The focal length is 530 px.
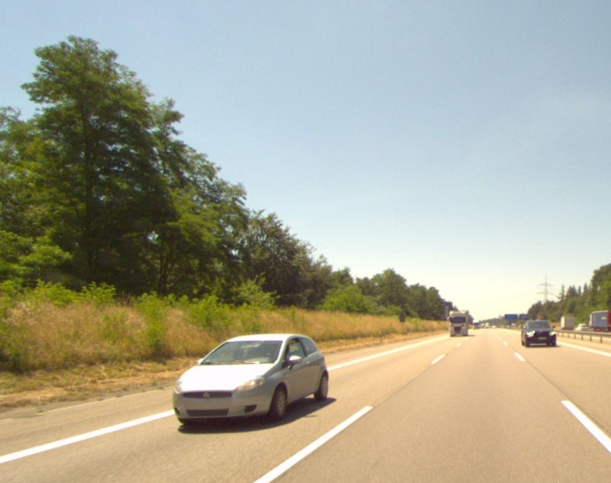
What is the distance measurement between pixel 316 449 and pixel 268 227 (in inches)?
3017

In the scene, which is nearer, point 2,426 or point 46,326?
point 2,426

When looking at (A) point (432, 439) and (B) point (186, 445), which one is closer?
(A) point (432, 439)

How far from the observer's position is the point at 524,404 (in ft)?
31.4

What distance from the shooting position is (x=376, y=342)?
48.0 meters

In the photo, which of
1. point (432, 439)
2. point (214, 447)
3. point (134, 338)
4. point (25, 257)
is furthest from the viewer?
point (25, 257)

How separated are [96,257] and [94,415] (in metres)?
30.2

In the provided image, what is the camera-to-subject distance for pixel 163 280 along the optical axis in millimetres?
45678

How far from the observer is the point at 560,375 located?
14.3m

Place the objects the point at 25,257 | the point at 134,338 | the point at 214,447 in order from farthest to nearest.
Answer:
the point at 25,257, the point at 134,338, the point at 214,447

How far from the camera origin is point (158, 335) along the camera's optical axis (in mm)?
22417

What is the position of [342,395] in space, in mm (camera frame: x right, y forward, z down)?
(947, 13325, 3784)

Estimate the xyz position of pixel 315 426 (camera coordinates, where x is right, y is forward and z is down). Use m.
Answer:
(0.20, 9.24, 3.15)

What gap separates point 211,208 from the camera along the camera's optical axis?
49844 mm

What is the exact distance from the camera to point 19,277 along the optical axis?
3463cm

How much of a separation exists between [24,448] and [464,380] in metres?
10.00

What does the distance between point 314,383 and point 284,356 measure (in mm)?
1294

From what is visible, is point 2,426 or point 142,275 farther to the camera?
point 142,275

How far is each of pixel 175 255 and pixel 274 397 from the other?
3845cm

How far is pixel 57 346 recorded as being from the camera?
18.3 meters

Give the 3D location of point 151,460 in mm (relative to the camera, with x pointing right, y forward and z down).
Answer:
(-1924, 7739, 2936)

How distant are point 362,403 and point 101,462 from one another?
5.27 m

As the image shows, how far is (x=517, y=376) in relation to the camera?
1470 centimetres
